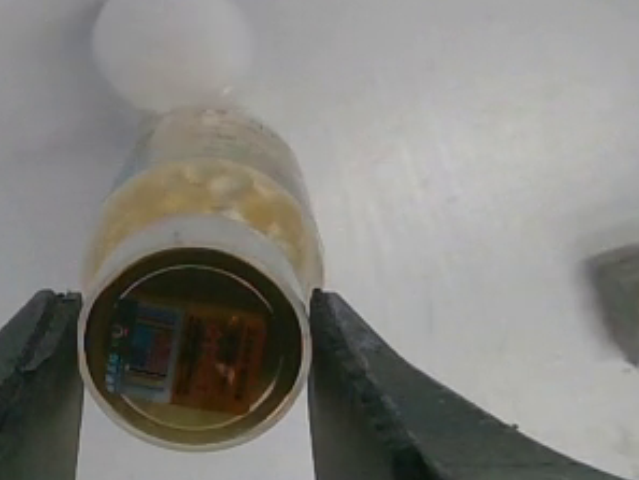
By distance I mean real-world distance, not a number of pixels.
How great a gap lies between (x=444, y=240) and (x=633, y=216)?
0.070 m

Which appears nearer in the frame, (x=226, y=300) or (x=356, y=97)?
(x=226, y=300)

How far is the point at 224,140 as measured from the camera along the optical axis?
0.178 metres

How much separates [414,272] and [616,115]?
94 mm

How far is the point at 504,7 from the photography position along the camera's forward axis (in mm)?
318

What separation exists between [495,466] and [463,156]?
0.254m

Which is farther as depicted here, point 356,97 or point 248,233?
point 356,97

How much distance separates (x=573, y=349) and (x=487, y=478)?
27.6 centimetres

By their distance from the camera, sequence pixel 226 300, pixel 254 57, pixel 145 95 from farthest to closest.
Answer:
pixel 254 57 → pixel 145 95 → pixel 226 300

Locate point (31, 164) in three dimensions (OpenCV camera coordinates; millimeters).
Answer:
(-109, -29, 308)

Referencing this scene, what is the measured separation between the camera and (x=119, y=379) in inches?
5.54

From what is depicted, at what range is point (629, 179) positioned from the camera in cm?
32.9

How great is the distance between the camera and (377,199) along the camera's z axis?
1.055 feet

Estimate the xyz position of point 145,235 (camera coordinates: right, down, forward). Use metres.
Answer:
(-0.029, -0.001, 0.138)

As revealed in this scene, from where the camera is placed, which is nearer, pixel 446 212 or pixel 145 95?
pixel 145 95

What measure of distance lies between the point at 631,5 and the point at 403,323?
14.3 cm

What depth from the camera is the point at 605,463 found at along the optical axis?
341mm

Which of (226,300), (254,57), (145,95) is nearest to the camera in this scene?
(226,300)

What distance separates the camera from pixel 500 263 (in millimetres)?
328

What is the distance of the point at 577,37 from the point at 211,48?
15.7 cm

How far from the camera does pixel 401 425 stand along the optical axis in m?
0.089

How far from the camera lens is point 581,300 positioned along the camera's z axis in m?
0.333

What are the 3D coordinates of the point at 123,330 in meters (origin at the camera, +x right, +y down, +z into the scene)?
(-0.032, 0.015, 0.137)
